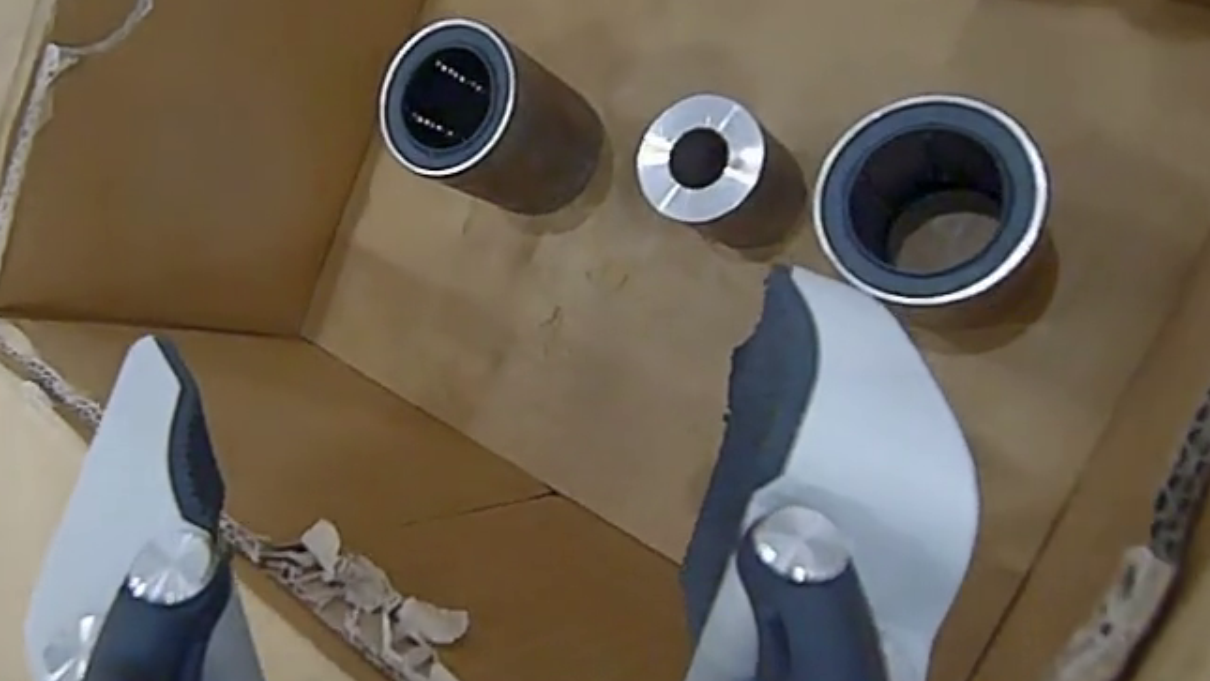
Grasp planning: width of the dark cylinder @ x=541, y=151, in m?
0.046 metres.

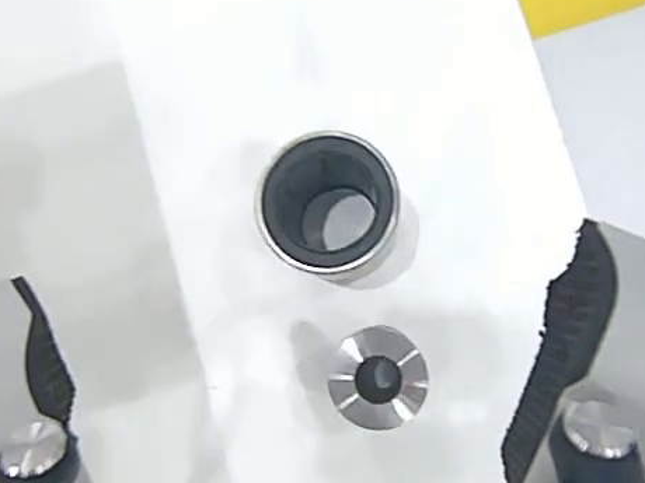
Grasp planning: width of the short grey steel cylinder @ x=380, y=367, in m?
0.038 metres.

